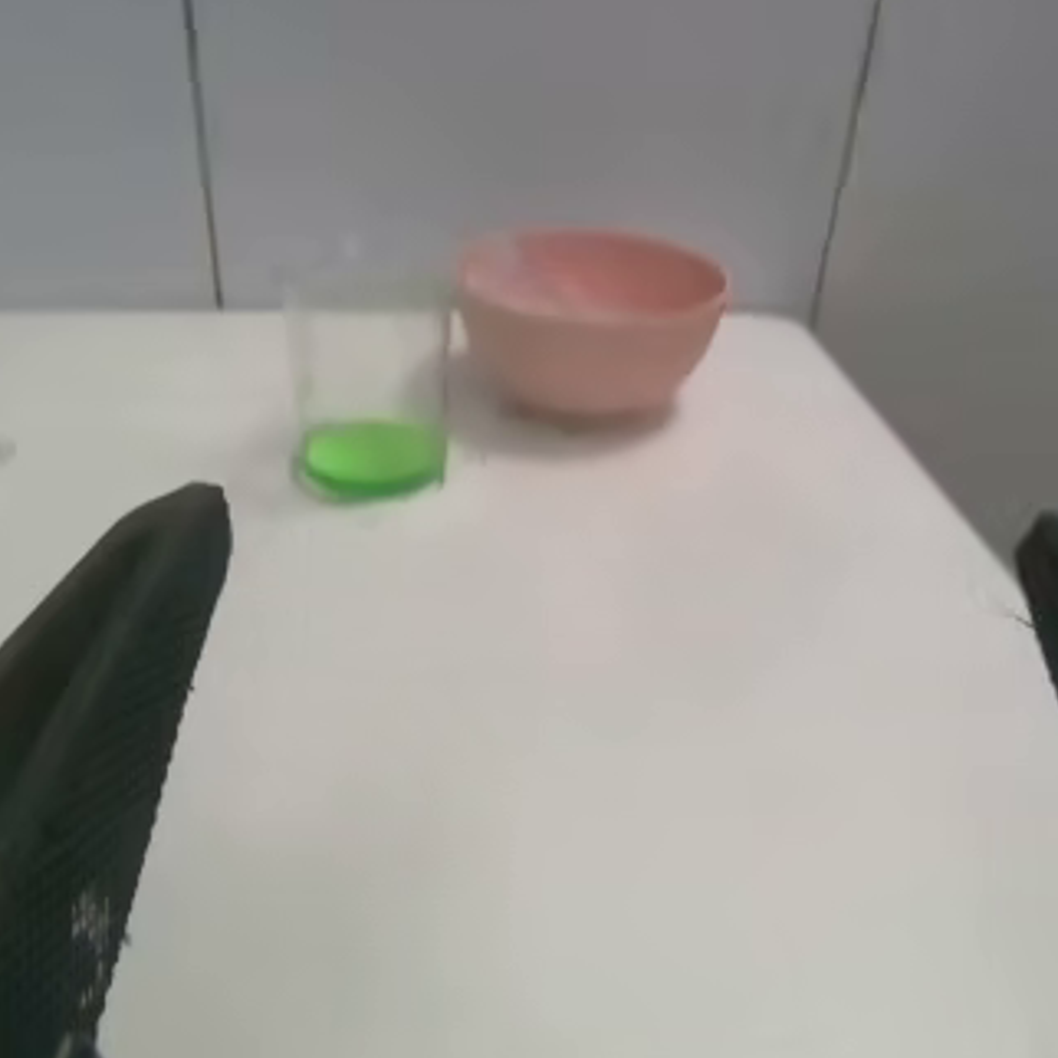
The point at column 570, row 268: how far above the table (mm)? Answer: 55
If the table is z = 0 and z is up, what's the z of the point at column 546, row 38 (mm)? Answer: 168
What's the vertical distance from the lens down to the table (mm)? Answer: 258
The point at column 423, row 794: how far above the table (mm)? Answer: 0
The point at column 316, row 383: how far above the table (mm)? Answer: 56
